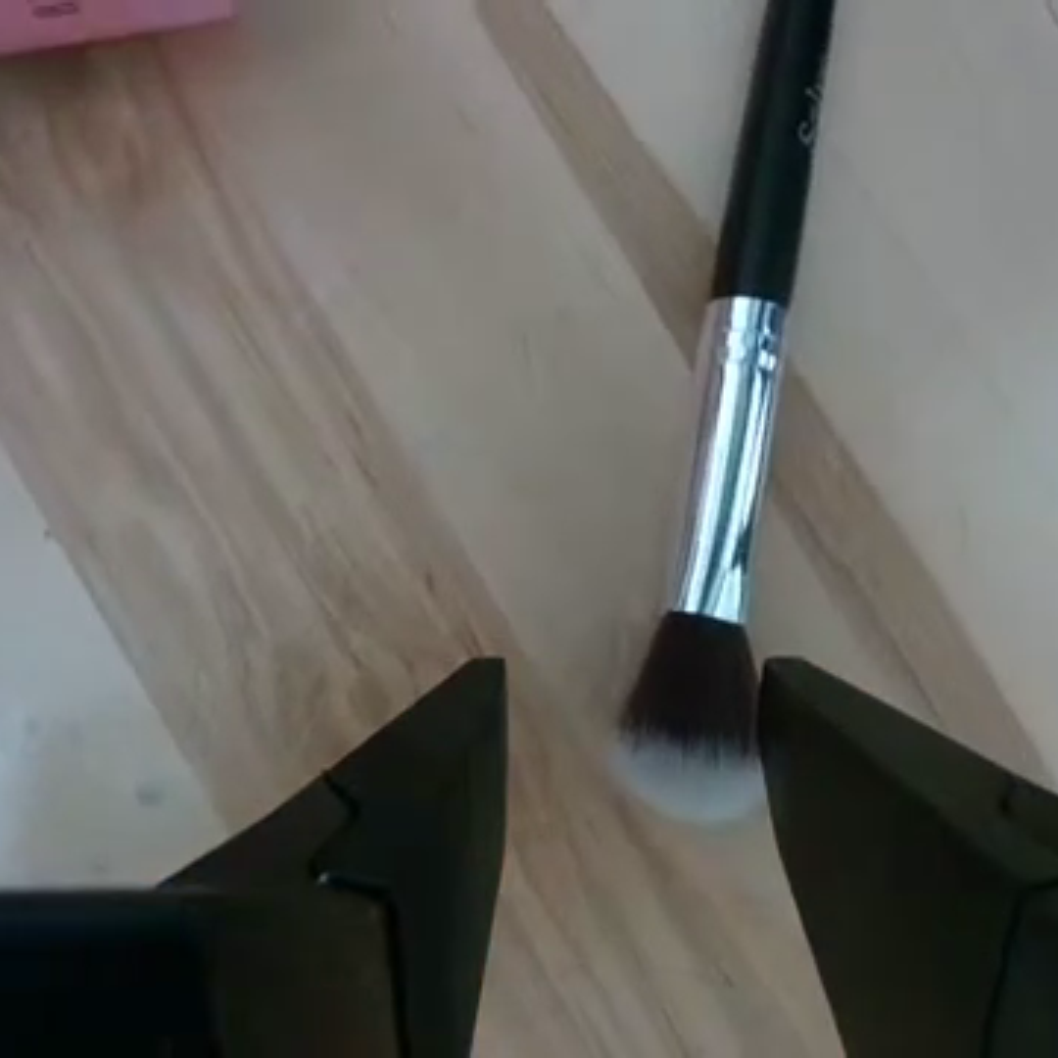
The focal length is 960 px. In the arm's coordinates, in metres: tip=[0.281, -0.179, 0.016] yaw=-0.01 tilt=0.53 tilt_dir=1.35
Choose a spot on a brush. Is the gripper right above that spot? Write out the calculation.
Brush: at (689, 718)
Where the gripper would land: (607, 704)
Offset right in the image ≈ 0.012 m
Offset up in the image ≈ -0.002 m
Image right, in the arm's axes = (cos(yaw), sin(yaw)) = (cos(-0.01), sin(-0.01)) = (1.000, -0.010)
Image up, in the arm's axes = (-sin(yaw), cos(yaw)) = (0.010, 1.000)
Move = offset right × image right + offset up × image up = 0.012 × (1.000, -0.010) + (-0.002) × (0.010, 1.000) = (0.012, -0.002) m
Target = tip + move = (0.281, -0.179) + (0.012, -0.002) = (0.293, -0.181) m
Length of the move = √(0.012² + (-0.002)²) = 0.012 m
Lined up (within 0.02 m)? 0.012 < 0.02, so yes
